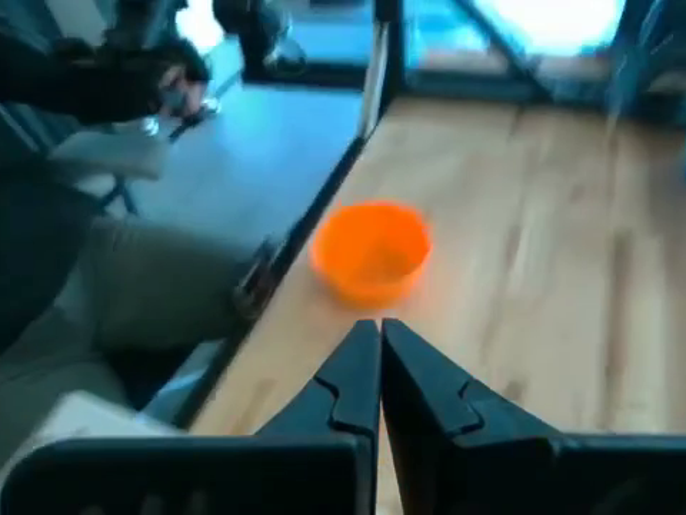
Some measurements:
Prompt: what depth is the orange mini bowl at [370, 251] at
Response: About 51.2cm

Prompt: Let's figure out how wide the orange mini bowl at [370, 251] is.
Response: About 11.6cm

